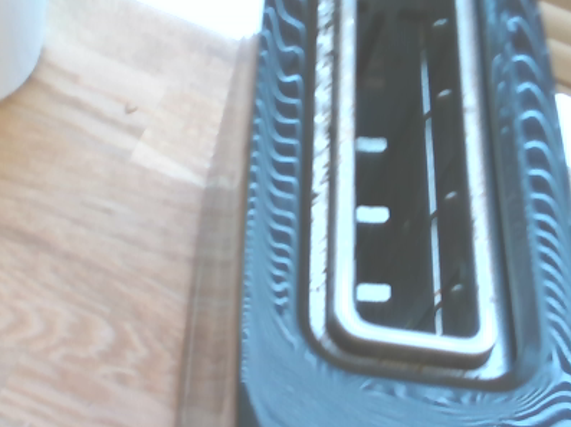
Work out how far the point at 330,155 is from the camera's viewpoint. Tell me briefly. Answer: Roughly 0.216 m from the viewpoint.
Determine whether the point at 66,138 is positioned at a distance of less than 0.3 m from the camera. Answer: no
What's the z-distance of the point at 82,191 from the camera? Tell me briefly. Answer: The point at 82,191 sits about 0.360 m away.
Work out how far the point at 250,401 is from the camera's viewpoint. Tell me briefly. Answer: About 0.172 m.
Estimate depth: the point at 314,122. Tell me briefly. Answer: It's about 0.220 m away.
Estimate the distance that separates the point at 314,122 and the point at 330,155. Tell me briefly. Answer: Around 0.010 m.
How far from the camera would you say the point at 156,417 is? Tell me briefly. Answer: Roughly 0.316 m.
